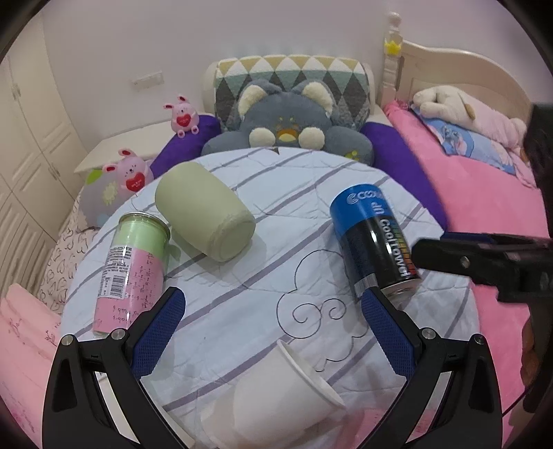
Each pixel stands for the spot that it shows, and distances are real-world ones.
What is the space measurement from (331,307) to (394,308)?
0.11 m

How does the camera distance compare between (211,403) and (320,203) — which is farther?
(320,203)

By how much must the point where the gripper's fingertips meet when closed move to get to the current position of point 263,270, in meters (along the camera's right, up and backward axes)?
(-0.007, -0.010, -0.087)

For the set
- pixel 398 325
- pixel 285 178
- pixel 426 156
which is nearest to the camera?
pixel 398 325

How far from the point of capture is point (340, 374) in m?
0.15

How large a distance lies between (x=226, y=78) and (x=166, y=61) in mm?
464

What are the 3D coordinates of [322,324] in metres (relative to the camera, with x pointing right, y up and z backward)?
(0.048, -0.090, -0.178)

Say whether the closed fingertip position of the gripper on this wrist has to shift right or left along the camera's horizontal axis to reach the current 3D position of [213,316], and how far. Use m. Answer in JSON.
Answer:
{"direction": "left", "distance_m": 0.056}

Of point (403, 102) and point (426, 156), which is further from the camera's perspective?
point (403, 102)

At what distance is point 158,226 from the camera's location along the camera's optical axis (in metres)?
0.21

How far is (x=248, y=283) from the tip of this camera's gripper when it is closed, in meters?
0.09

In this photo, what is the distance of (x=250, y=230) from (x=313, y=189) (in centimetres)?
11.7

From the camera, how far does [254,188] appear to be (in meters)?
0.29

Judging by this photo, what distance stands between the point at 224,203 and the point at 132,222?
10.4cm

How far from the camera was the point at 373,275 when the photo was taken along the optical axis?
0.15 meters

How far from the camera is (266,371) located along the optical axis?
110 mm

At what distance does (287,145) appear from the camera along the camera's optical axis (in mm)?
728

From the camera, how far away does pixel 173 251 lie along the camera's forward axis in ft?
0.78

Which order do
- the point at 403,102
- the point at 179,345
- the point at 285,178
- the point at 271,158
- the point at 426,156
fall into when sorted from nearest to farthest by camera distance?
the point at 179,345, the point at 285,178, the point at 271,158, the point at 426,156, the point at 403,102

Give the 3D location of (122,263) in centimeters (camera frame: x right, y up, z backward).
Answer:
(-13.6, -3.4, -15.9)

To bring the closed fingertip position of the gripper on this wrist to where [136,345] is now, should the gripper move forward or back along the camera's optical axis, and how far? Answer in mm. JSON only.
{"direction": "back", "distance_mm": 71}

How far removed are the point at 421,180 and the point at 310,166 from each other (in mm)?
414

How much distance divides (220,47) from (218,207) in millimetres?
1050

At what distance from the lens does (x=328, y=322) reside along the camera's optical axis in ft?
0.59

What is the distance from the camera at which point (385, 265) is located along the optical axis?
149mm

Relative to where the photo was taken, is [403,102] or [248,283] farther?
[403,102]

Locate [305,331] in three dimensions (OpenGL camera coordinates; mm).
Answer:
(31, -95, -176)
